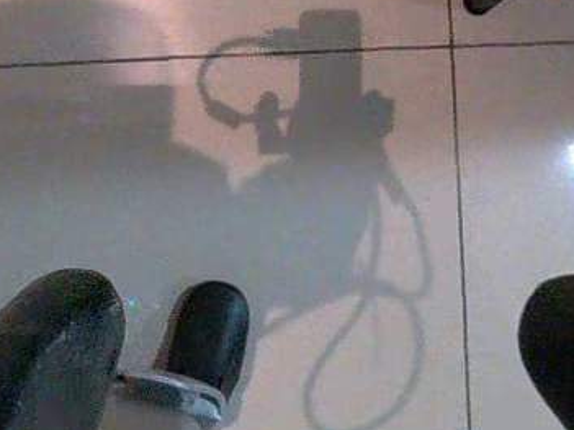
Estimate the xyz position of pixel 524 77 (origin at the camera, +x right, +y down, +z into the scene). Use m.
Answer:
(0.232, -0.133, 0.660)

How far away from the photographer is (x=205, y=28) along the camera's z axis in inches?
25.05

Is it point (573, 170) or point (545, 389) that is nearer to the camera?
point (545, 389)

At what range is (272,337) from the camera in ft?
2.105

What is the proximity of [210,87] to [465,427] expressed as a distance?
1.380ft

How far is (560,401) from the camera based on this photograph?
94 millimetres

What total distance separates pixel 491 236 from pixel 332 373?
0.208m

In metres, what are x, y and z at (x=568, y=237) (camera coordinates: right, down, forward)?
(0.280, 0.024, 0.663)

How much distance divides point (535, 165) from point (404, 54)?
17.0cm

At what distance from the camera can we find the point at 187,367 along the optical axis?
0.602 m

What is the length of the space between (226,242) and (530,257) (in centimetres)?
30.2

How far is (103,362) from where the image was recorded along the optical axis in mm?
95

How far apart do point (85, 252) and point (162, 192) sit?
0.093 metres

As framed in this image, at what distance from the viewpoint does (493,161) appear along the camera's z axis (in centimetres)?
65.8

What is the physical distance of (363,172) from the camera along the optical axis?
64.8cm

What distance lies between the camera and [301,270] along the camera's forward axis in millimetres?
643

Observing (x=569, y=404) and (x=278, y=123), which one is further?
(x=278, y=123)

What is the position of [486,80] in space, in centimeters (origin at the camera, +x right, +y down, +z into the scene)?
(19.4, -13.0, 65.7)

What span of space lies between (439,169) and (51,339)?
60.7cm

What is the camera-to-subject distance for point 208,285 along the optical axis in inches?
24.85

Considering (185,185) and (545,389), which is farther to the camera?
(185,185)
